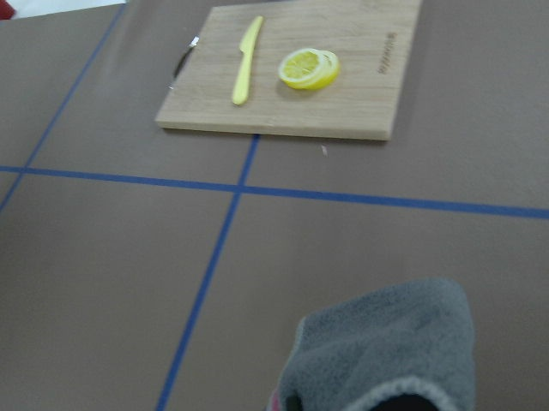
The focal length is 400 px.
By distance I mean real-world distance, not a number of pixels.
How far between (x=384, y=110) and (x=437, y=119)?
0.187ft

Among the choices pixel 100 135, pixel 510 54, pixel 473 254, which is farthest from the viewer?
pixel 100 135

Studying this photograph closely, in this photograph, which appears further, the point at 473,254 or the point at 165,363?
the point at 165,363

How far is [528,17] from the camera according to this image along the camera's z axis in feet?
1.51

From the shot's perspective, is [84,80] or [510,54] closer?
[510,54]

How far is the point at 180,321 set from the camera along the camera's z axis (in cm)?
42.5

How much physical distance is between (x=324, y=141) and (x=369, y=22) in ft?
0.60

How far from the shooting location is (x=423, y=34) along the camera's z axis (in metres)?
0.50

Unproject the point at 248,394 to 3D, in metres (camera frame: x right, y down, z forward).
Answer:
(-0.025, 0.177, 0.367)

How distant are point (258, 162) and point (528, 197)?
0.945 ft

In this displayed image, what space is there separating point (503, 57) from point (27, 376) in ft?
2.15

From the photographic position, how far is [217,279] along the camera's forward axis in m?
0.43

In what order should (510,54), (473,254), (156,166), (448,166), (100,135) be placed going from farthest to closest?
(100,135) → (156,166) → (510,54) → (448,166) → (473,254)

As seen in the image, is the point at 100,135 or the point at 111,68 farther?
the point at 111,68

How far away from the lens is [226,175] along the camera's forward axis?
49.8 cm

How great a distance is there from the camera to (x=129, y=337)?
0.44 metres

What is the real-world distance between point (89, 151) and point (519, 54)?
0.59 meters

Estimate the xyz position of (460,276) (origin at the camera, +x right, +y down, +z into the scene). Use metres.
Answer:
(0.165, 0.065, 0.355)

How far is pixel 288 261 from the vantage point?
0.42 metres

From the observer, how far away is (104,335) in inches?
17.62

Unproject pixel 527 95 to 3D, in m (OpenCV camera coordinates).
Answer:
(0.264, -0.114, 0.415)

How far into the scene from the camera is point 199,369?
39.4 cm

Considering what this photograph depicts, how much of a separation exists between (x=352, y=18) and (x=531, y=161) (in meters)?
0.30
